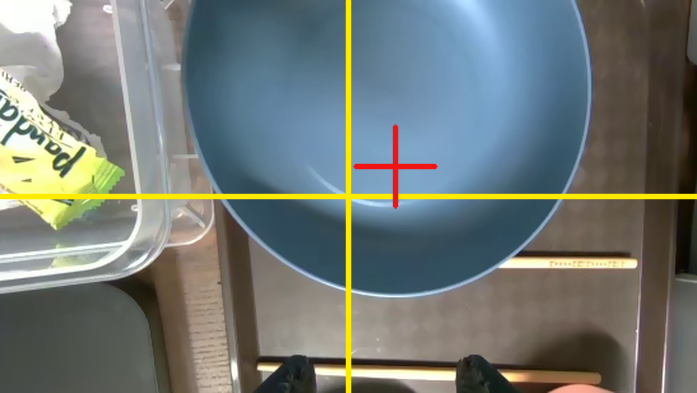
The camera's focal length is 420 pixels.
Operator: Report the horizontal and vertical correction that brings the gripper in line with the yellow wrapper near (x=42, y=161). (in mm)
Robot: 148 mm to the left; 21 mm up
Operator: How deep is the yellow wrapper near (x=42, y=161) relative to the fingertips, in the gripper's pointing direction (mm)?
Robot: 102 mm
